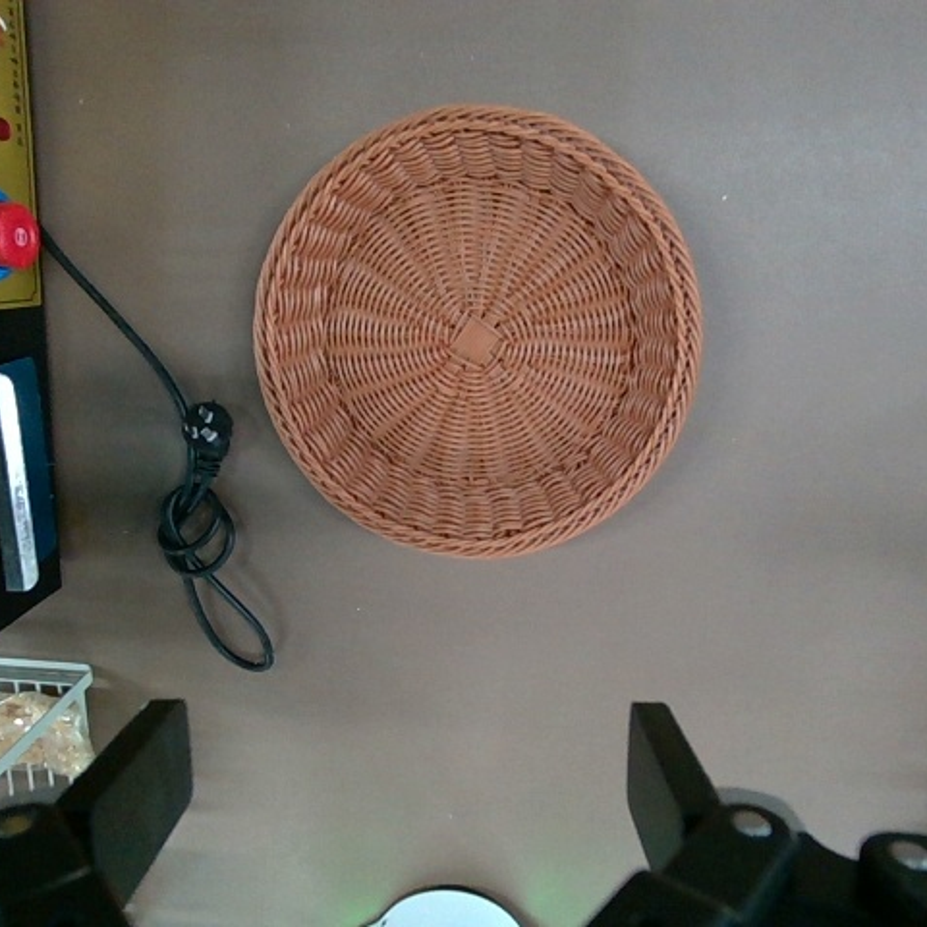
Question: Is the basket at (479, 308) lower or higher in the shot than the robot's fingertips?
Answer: Higher.

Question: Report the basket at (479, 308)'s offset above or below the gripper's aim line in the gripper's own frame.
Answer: Up by 10.6 centimeters.

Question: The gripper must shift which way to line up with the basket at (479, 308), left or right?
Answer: Right.

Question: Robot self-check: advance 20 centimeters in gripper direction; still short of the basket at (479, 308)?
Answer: Yes.

